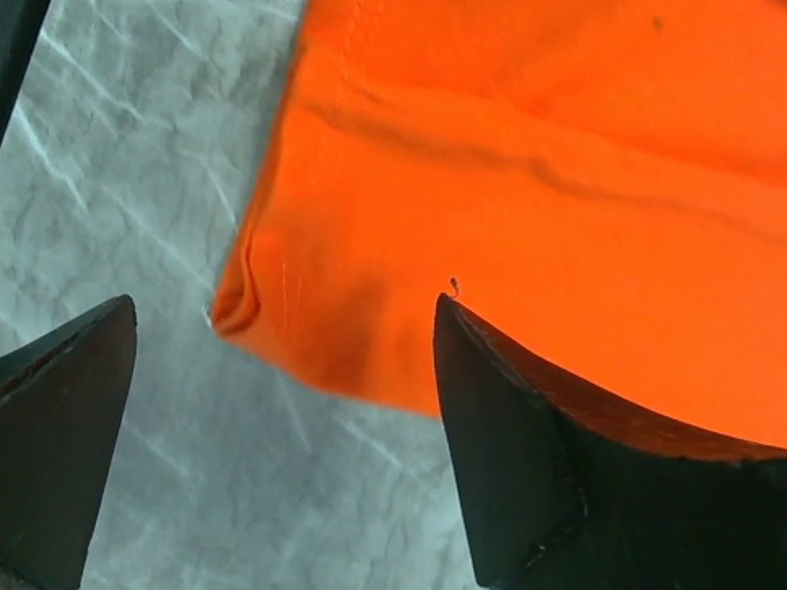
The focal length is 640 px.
end effector to the cloth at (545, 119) axial: 53 millimeters.
the cloth horizontal offset from tool tip: 70 millimeters to the right.
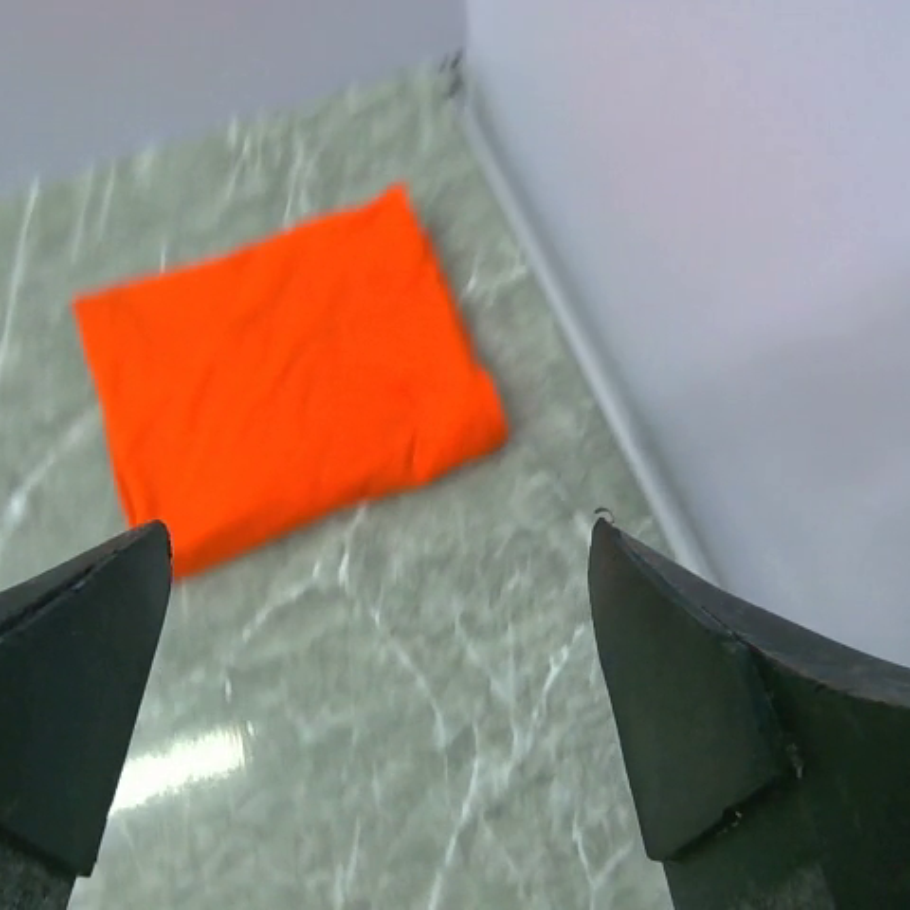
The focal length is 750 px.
end effector to the cloth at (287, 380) axial: 244 millimeters.
the cloth horizontal offset from tool tip: 67 millimeters to the left.
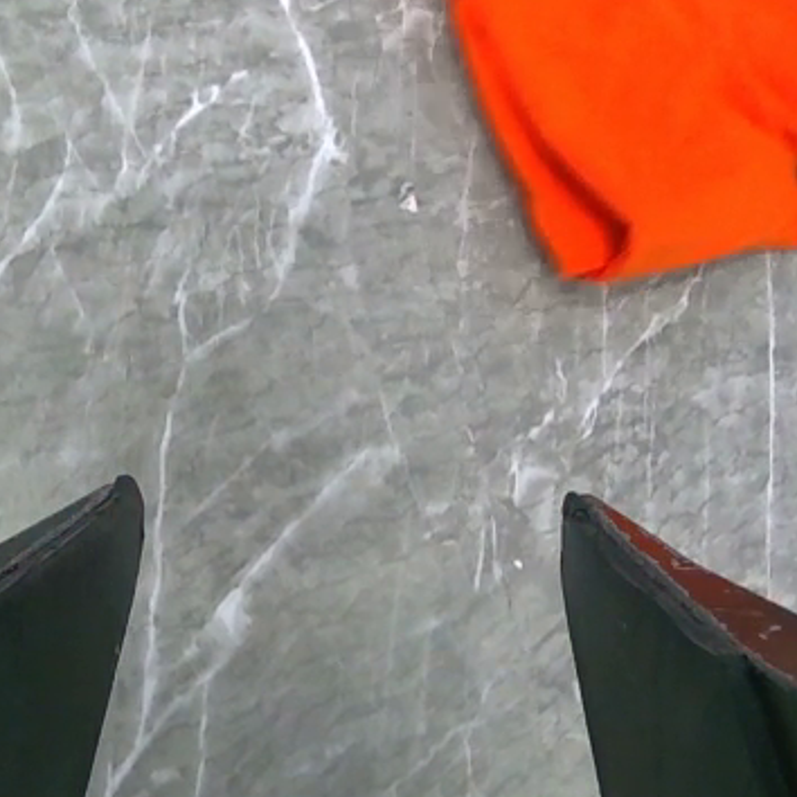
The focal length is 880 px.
end effector to the cloth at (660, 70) axial: 324 millimeters.
the cloth horizontal offset from tool tip: 138 millimeters to the right.
